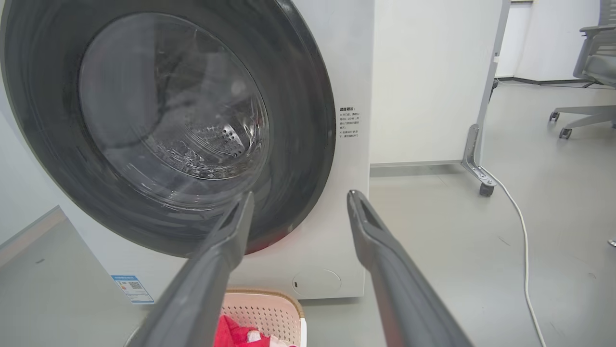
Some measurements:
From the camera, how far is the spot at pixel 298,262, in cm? 49.9 cm
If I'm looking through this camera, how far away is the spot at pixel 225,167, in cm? 43.2 cm
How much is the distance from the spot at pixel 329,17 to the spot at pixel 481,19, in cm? 81.1 cm
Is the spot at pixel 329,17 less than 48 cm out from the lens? Yes
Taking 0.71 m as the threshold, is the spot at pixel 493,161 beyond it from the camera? Yes
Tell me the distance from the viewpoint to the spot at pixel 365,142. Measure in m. 0.370 m
